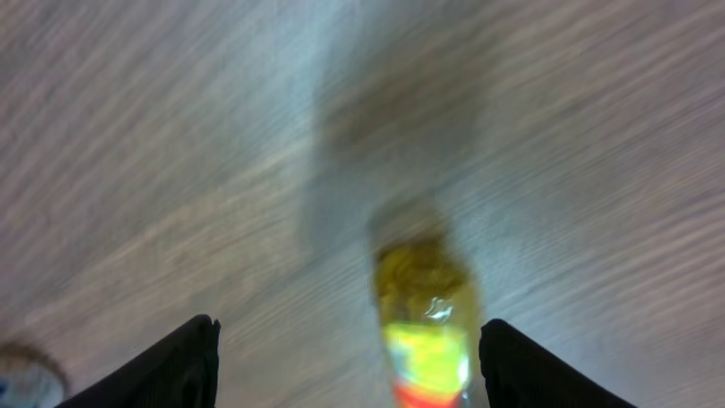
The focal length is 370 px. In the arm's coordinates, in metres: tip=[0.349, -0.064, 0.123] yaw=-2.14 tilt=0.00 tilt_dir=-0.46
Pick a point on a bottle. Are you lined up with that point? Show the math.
Bottle: at (428, 311)
Where the gripper would land: (360, 170)
Error right in the picture ≈ 0.037 m
Error up in the picture ≈ -0.064 m
Picture right, in the arm's axes = (cos(yaw), sin(yaw)) = (cos(-2.14), sin(-2.14)) = (-0.539, -0.842)
Picture up, in the arm's axes = (-sin(yaw), cos(yaw)) = (0.842, -0.539)
Move = error right · picture right + error up · picture up = 0.037 · (-0.539, -0.842) + (-0.064) · (0.842, -0.539) = (-0.074, 0.003) m
Goal = tip + move = (0.349, -0.064) + (-0.074, 0.003) = (0.275, -0.061) m
Length of the move = √((-0.074)² + 0.003²) = 0.074 m
Lined up (within 0.02 m)? 0.074 ≥ 0.02, so no
